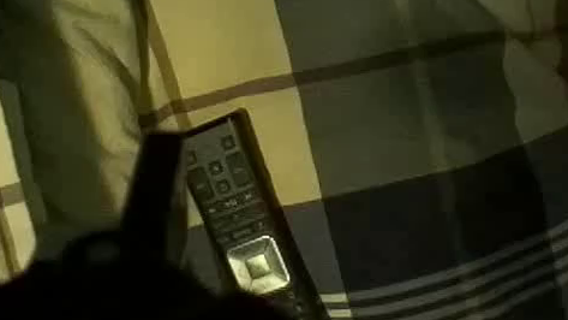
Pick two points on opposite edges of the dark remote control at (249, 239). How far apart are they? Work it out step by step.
Actual size ≈ 4.9 cm
Edge pixels: (214, 254), (286, 225)
Size in the image = √((286 − 214)² + (254 − 225)²) = 78 px
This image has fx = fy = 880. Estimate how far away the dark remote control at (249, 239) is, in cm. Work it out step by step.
Depth = focal length × actual size ÷ size in the image = 880 × 4.9 ÷ 78 = 55.3 cm
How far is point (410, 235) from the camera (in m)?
0.536
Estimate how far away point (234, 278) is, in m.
0.552
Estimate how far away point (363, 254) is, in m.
0.539
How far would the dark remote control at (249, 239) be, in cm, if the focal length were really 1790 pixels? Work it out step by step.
Depth = focal length × actual size ÷ size in the image = 1790 × 4.9 ÷ 78 = 112.4 cm
